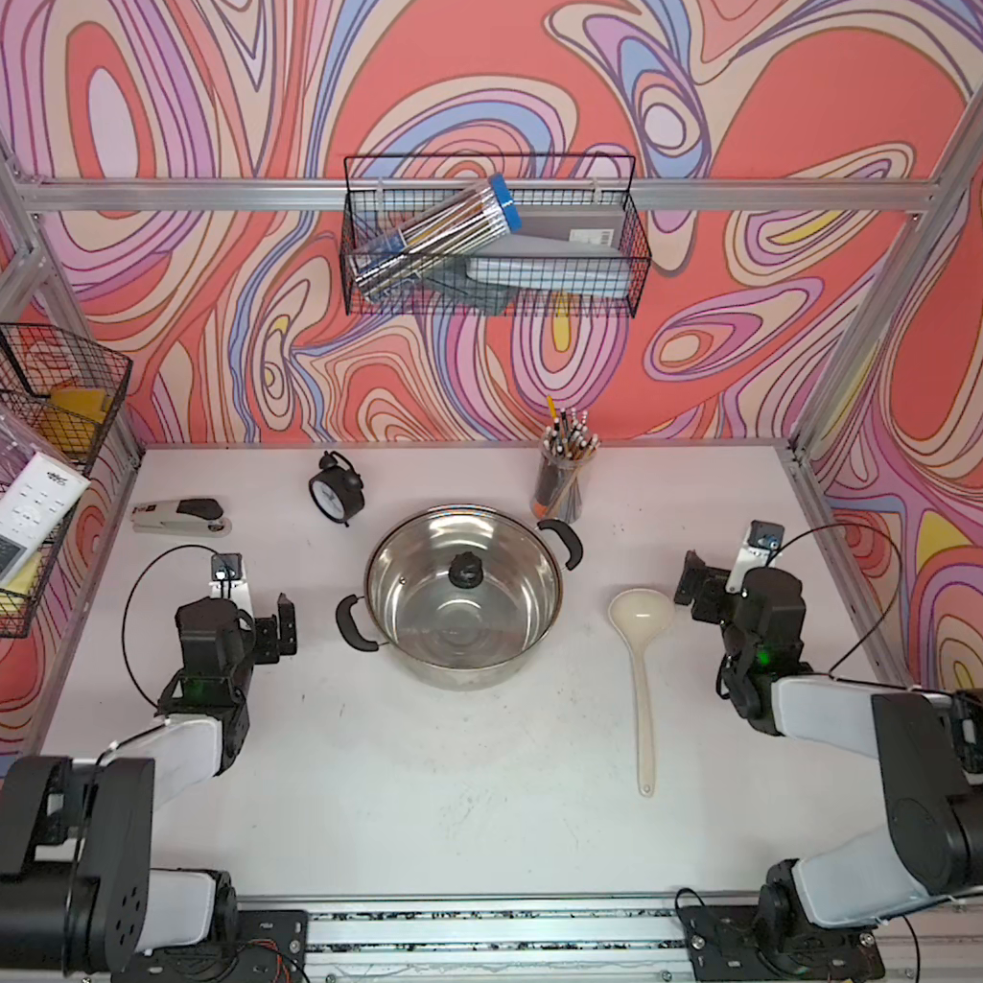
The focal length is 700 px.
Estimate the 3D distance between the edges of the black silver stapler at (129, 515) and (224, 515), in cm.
15.2
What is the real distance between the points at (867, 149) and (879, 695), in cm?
74.4
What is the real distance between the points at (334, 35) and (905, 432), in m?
0.921
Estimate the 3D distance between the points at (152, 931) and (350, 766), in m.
0.372
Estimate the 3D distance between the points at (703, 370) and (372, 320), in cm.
54.7
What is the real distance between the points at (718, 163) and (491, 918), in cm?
96.1
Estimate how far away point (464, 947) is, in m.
0.762
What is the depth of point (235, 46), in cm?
80.8
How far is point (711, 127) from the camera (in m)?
0.880
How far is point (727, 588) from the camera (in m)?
0.844
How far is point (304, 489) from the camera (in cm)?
111.2
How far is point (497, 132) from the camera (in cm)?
88.3
